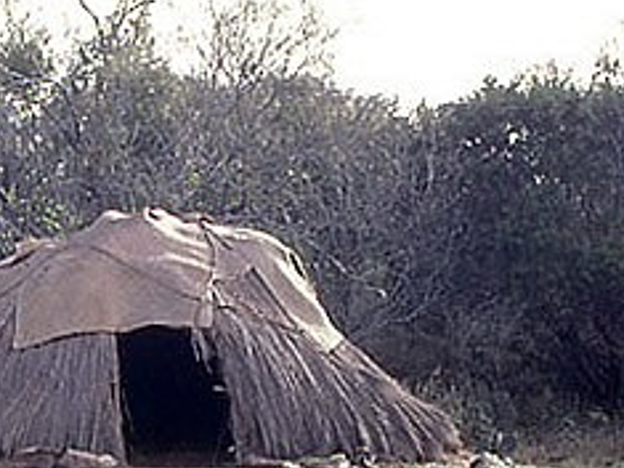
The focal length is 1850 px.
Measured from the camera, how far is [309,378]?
46.5 ft

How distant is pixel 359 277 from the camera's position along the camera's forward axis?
69.0 feet

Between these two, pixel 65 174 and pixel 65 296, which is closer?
pixel 65 296

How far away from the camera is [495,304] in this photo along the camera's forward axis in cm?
2217

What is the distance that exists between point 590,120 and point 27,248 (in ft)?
29.3

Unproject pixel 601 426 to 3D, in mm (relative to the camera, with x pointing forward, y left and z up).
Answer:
(19703, -3040, -2028)

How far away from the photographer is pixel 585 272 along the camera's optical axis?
21.4 meters

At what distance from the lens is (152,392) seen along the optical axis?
17212 mm

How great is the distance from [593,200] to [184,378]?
703cm

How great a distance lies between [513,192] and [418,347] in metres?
2.18

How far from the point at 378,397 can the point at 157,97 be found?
821cm

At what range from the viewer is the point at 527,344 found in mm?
21904

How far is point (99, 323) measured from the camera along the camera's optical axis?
14.0 meters

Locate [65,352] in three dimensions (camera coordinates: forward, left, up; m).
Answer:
(13.90, 1.86, -0.89)

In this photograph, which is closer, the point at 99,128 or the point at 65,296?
the point at 65,296

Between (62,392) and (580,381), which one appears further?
(580,381)

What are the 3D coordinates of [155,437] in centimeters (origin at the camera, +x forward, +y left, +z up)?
(1632, 138, -179)

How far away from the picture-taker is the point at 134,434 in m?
16.2

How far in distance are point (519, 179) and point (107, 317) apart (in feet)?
30.7

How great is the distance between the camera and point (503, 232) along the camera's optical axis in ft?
71.9

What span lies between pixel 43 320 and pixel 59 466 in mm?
1378
